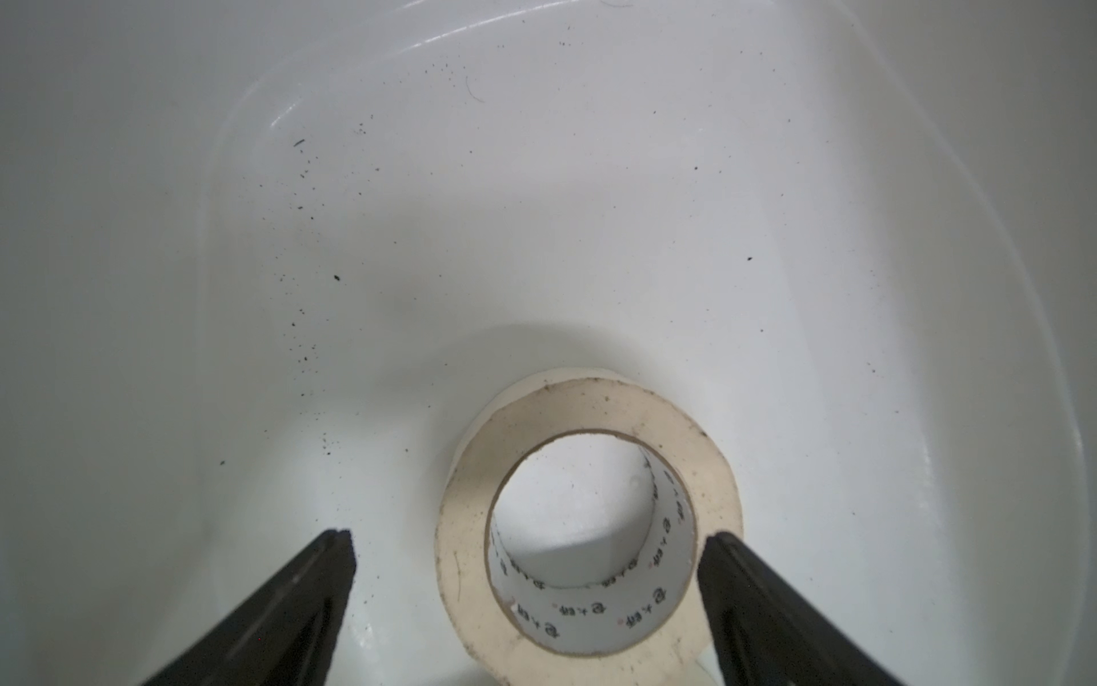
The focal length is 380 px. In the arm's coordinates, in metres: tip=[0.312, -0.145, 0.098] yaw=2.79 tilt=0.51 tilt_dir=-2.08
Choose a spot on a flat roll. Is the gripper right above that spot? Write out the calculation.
Flat roll: at (469, 510)
Where the gripper would land: (518, 460)
Gap right in the image ~ -0.019 m
Gap up in the image ~ -0.007 m
Image right, in the arm's axes = (cos(yaw), sin(yaw)) = (cos(2.79), sin(2.79)) = (-0.939, 0.344)
Image up, in the arm's axes = (-sin(yaw), cos(yaw)) = (-0.344, -0.939)
Move = gap right * image right + gap up * image up = -0.019 * (-0.939, 0.344) + (-0.007) * (-0.344, -0.939) = (0.020, 0.000) m
Goal = tip + move = (0.312, -0.145) + (0.020, 0.000) = (0.332, -0.145) m
Length of the move = sqrt(0.020**2 + 0.000**2) = 0.02000 m
Lined up (within 0.02 m)? 0.02000 >= 0.02, so no
